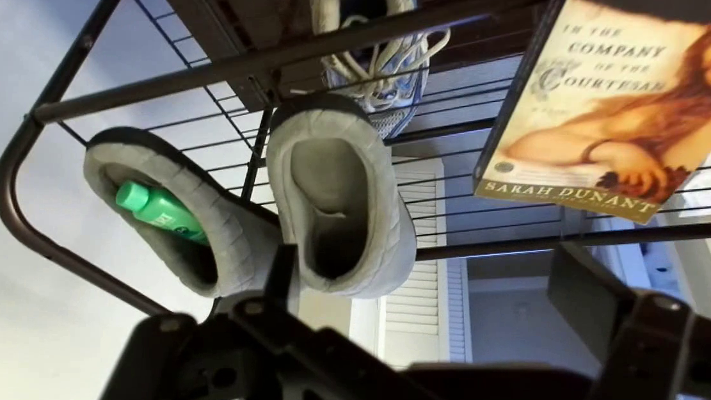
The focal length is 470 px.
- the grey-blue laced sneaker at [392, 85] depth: 38.1 cm
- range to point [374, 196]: 34.8 cm
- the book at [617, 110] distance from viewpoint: 29.6 cm
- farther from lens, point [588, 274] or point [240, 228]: point [240, 228]
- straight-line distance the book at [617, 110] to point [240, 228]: 30.1 cm
